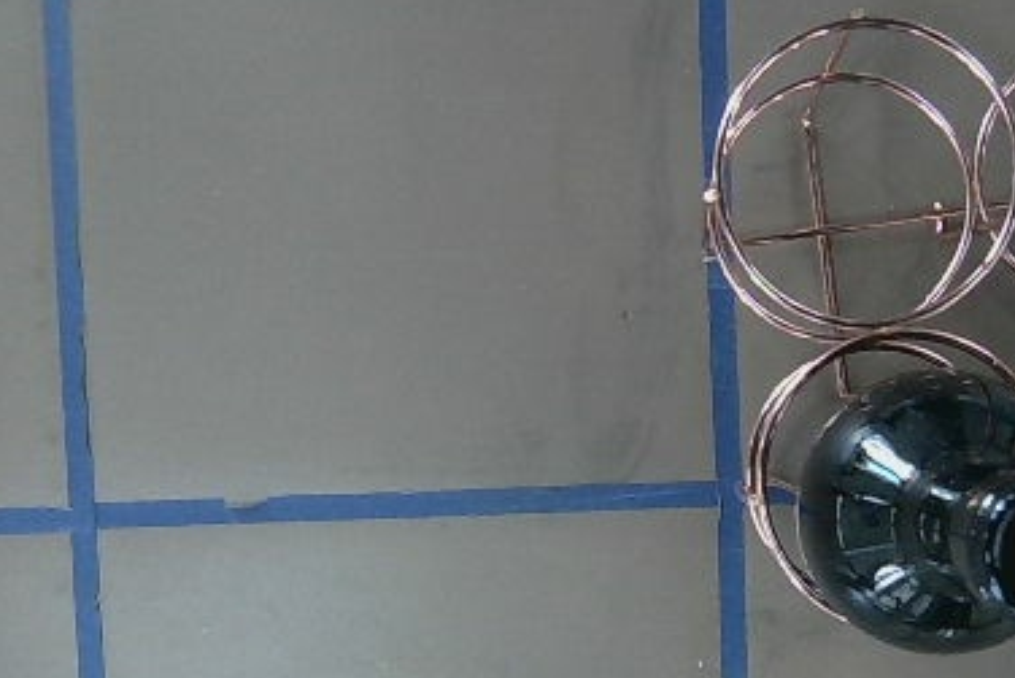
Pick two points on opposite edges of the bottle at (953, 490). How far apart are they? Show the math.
Physical span ≈ 6.9 cm
Opposite edges: (921, 371), (994, 643)
Span in the image = sqrt((994 - 921)^2 + (643 - 371)^2) = 282 px
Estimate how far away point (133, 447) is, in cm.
47.0
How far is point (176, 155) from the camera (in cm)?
46.3
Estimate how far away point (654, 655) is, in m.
0.473
